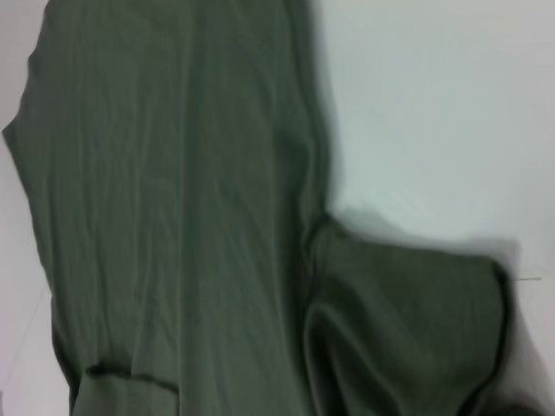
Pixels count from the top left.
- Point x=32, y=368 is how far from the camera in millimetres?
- About 774mm
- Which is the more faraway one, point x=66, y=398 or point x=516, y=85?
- Point x=66, y=398
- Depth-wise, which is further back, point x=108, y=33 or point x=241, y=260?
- Point x=108, y=33
